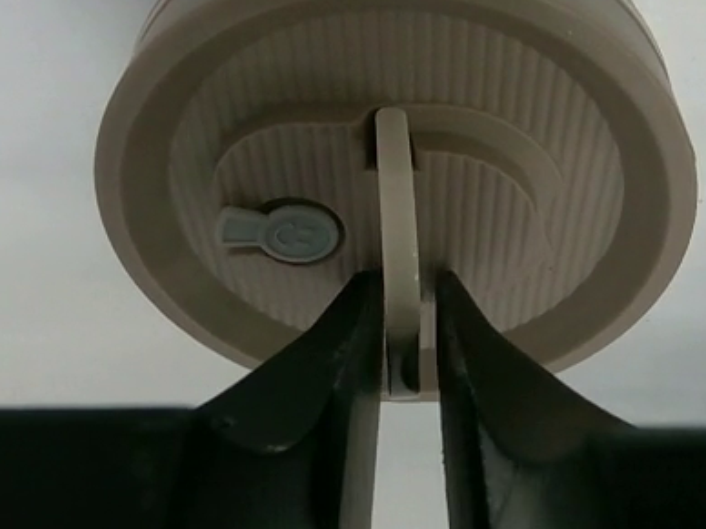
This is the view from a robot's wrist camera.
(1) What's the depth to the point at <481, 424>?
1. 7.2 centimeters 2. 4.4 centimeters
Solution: 1
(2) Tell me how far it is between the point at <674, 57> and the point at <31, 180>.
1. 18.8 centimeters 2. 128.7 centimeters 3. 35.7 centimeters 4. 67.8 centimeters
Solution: 1
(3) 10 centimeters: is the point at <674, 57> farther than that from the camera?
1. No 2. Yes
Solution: 2
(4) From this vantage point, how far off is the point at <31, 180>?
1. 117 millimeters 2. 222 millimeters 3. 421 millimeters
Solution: 2
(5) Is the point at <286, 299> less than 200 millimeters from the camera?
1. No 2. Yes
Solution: 2
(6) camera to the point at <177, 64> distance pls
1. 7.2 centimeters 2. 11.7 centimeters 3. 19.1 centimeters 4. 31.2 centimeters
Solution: 2
